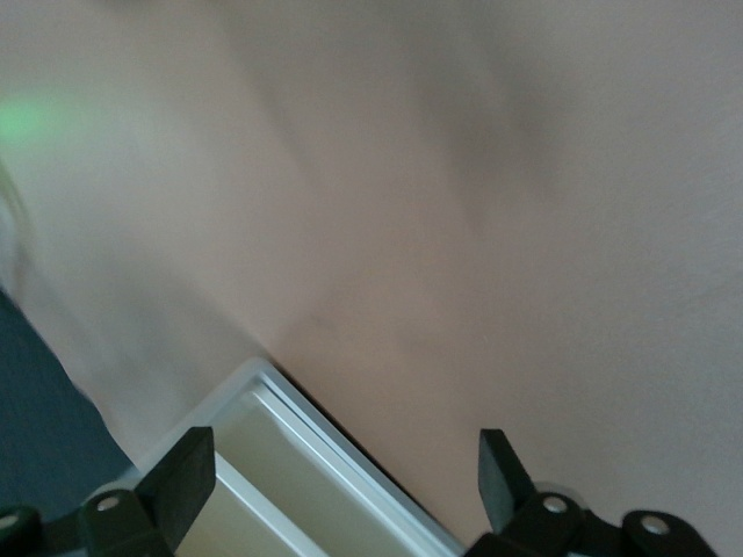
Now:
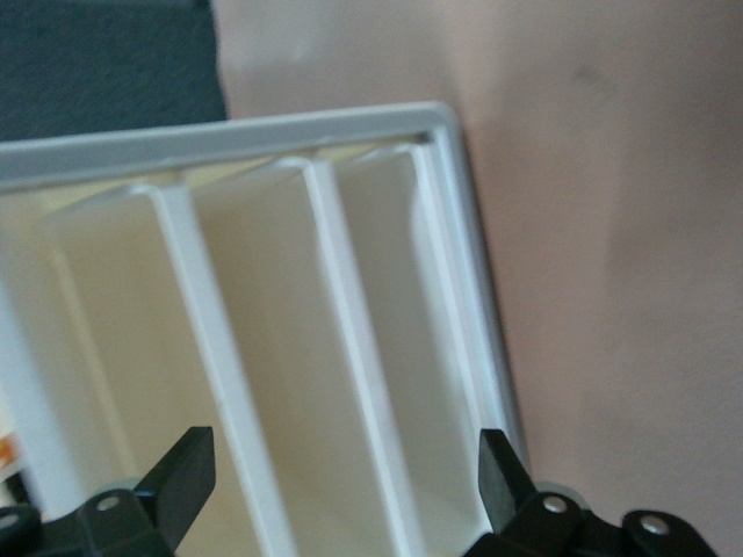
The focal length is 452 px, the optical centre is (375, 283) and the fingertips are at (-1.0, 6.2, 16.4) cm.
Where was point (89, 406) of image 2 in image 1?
out of view
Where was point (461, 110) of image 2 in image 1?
[269, 355]
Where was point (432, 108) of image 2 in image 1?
[250, 362]
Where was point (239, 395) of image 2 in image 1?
out of view
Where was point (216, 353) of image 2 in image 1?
out of view
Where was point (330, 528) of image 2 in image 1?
out of view
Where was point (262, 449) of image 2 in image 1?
out of view
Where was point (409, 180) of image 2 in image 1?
[265, 411]
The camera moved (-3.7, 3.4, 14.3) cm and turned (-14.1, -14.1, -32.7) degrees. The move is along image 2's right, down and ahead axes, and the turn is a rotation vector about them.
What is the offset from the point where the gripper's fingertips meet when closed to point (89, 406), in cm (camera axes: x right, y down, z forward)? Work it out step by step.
Same point in image 1: out of view, so can't triangulate
Depth ≈ 18.6 cm
Right of the camera = (x − centre x) × depth / focal length = (89 − 375) × 18.6 / 452 = -11.8 cm
Down from the camera = (y − centre y) × depth / focal length = (406 − 283) × 18.6 / 452 = 5.1 cm
From the fingertips = (right, down, depth) − fingertips = (-11.8, 5.1, 18.6) − (-1.0, 6.2, 16.4) = (-10.8, -1.1, 2.2) cm
Would closing now pinch that exact spot? no
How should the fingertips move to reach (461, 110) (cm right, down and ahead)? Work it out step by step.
Same point in image 1: (269, 355)
Lens distortion: small
Without the rotation = (269, 355) rotated by (14.1, 14.1, 32.7) degrees = (386, 212)
Disparity in y = 212 − 110 = 102 px
Pixels from centre = 212 − 283 = -71 px
Depth = (focal length × move down − pixels from centre × move ahead) / disparity = (452 × 3.4 − (-71) × 14.3) / 102 = (1536.8 − (-1015.3)) / 102 = 2552.1 / 102 = 25.0 cm
Right of the camera = (x − centre x) × depth / focal length = (461 − 375) × 25.0 / 452 = 4.8 cm
Down from the camera = (y − centre y) × depth / focal length = (110 − 283) × 25.0 / 452 = -9.6 cm
From the fingertips = (right, down, depth) − fingertips = (4.8, -9.6, 25.0) − (-1.0, 6.2, 16.4) = (5.8, -15.8, 8.6) cm
Would closing now pinch that exact spot? no
